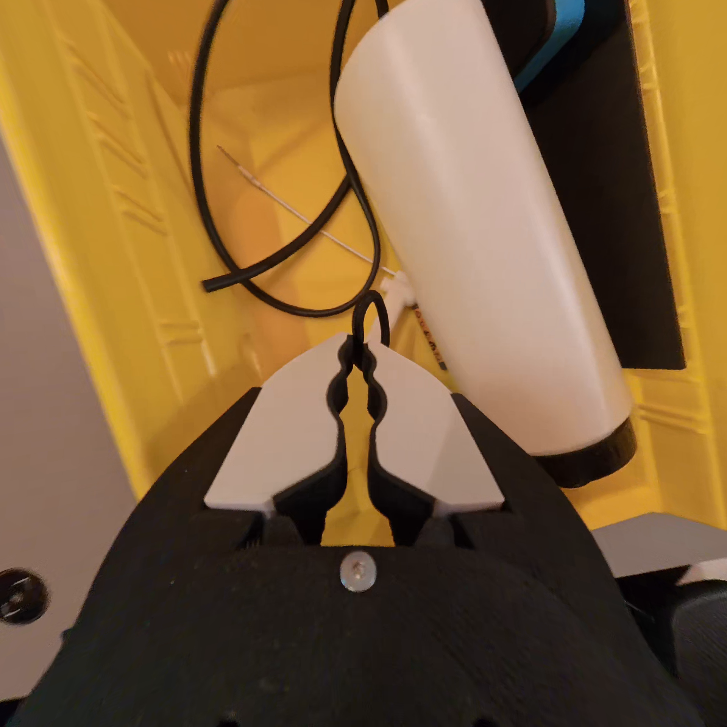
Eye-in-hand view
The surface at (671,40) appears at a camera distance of 0.105 m.
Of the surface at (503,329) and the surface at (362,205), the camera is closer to the surface at (503,329).
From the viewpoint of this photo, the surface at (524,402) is 0.134 m away.
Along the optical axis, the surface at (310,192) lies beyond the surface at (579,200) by 0.034 m.
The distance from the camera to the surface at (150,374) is 0.098 m.
